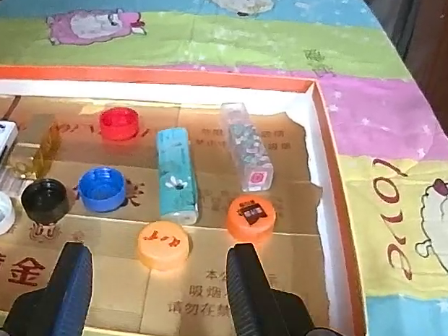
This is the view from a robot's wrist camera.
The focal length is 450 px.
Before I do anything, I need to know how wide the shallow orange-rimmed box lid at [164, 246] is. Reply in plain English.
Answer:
The shallow orange-rimmed box lid at [164, 246] has a width of 3.0 cm.
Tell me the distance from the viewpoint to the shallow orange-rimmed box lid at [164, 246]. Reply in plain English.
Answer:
The range from the camera to the shallow orange-rimmed box lid at [164, 246] is 24.8 cm.
